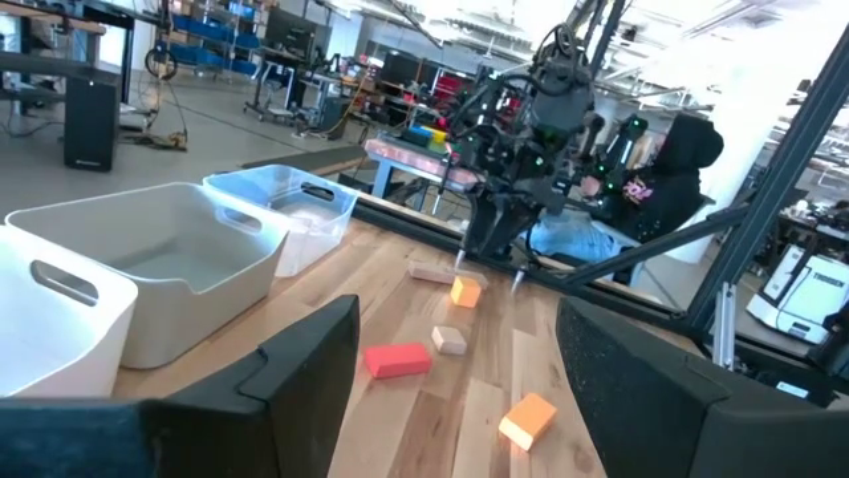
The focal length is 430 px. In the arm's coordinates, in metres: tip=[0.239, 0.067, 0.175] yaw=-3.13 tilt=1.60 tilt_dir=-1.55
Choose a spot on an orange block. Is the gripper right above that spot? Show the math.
Orange block: pixel (525, 422)
Where the gripper would land: below the picture
Error right in the picture ≈ 0.130 m
Error up in the picture ≈ 0.204 m
Picture right, in the arm's axes = (cos(yaw), sin(yaw)) = (cos(-3.13), sin(-3.13)) = (-1.000, -0.012)
Picture up, in the arm's axes = (-sin(yaw), cos(yaw)) = (0.012, -1.000)
Move = error right · picture right + error up · picture up = 0.130 · (-1.000, -0.012) + 0.204 · (0.012, -1.000) = (-0.128, -0.206) m
Target = tip + move = (0.239, 0.067) + (-0.128, -0.206) = (0.111, -0.139) m
Length of the move = √((-0.128)² + (-0.206)²) = 0.243 m
Lined up (within 0.02 m)? 0.243 ≥ 0.02, so no
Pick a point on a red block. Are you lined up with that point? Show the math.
Red block: pixel (393, 360)
Where the gripper would land: below the picture
Error right in the picture ≈ 0.009 m
Error up in the picture ≈ 0.241 m
Picture right, in the arm's axes = (cos(yaw), sin(yaw)) = (cos(-3.13), sin(-3.13)) = (-1.000, -0.012)
Picture up, in the arm's axes = (-sin(yaw), cos(yaw)) = (0.012, -1.000)
Move = error right · picture right + error up · picture up = 0.009 · (-1.000, -0.012) + 0.241 · (0.012, -1.000) = (-0.006, -0.241) m
Target = tip + move = (0.239, 0.067) + (-0.006, -0.241) = (0.233, -0.174) m
Length of the move = √((-0.006)² + (-0.241)²) = 0.241 m
Lined up (within 0.02 m)? 0.241 ≥ 0.02, so no
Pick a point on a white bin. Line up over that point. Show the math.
White bin: pixel (161, 231)
Where the gripper would land: below the picture
Error right in the picture ≈ -0.258 m
Error up in the picture ≈ 0.332 m
Picture right, in the arm's axes = (cos(yaw), sin(yaw)) = (cos(-3.13), sin(-3.13)) = (-1.000, -0.012)
Picture up, in the arm's axes = (-sin(yaw), cos(yaw)) = (0.012, -1.000)
Move = error right · picture right + error up · picture up = -0.258 · (-1.000, -0.012) + 0.332 · (0.012, -1.000) = (0.262, -0.329) m
Target = tip + move = (0.239, 0.067) + (0.262, -0.329) = (0.501, -0.262) m
Length of the move = √(0.262² + (-0.329)²) = 0.421 m
Lined up before the move (within 0.02 m)? 0.421 ≥ 0.02, so no
